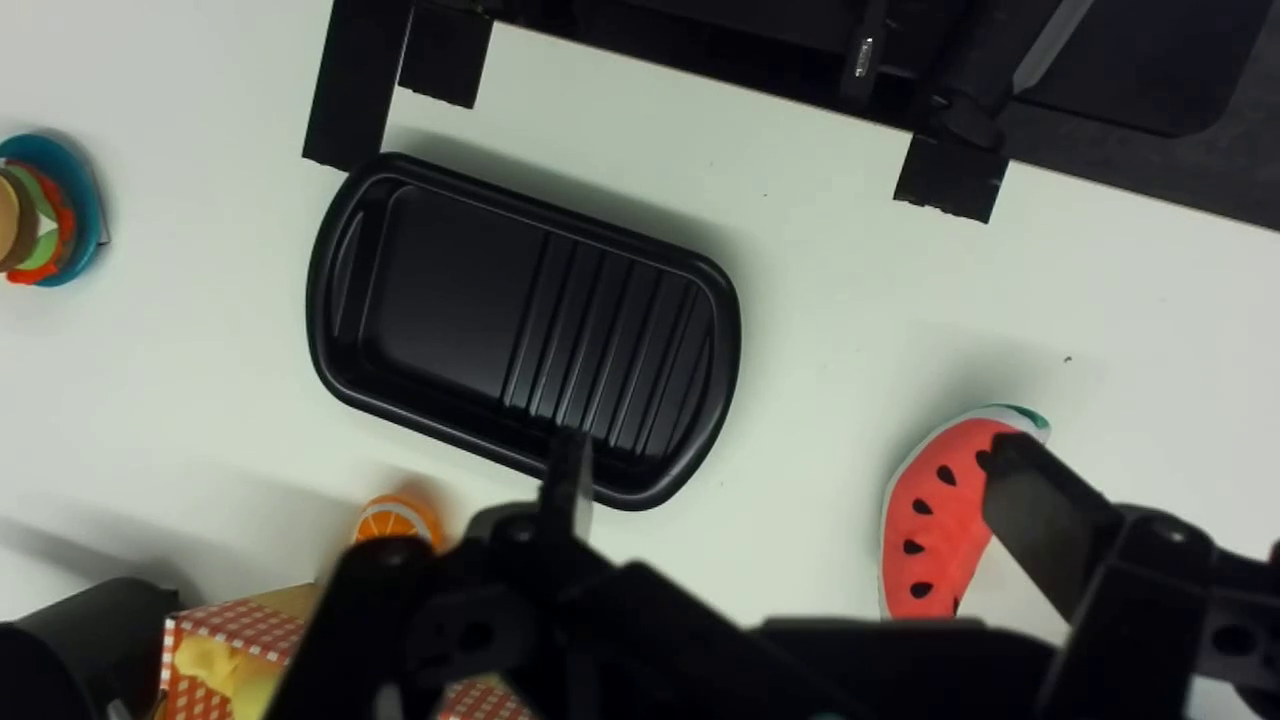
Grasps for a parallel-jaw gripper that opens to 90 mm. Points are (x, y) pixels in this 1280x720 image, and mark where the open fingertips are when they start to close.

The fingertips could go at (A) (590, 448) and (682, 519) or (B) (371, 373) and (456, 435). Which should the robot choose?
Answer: A

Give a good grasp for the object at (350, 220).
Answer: [[544, 250], [562, 186]]

